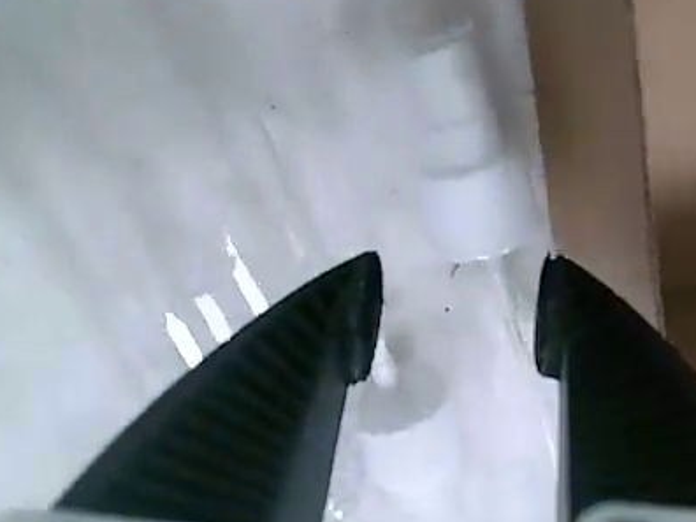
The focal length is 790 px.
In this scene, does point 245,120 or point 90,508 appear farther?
point 245,120

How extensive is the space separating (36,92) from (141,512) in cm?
10.0

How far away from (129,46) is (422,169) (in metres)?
0.06

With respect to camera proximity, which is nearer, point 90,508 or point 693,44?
point 90,508

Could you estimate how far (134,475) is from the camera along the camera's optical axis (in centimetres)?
9.2

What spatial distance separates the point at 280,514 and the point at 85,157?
3.87 inches

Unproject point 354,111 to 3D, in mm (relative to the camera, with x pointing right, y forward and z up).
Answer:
(1, 163, 31)

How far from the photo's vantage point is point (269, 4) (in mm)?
155

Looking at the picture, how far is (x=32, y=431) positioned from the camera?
0.592ft

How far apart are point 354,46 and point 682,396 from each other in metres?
0.09

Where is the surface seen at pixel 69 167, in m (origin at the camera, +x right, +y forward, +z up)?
(-0.054, 0.163, 0.019)

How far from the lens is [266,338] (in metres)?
0.12

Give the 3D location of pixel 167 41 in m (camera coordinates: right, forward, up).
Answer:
(-0.035, 0.157, 0.043)

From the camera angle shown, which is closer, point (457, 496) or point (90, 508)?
point (90, 508)

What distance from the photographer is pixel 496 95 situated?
0.545ft

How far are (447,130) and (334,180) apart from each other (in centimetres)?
2.6

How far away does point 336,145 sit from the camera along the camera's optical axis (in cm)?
16.5

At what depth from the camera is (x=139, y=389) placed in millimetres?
180

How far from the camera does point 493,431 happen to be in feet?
0.62

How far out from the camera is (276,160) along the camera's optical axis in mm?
165

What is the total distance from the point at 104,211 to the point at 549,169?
9.5cm
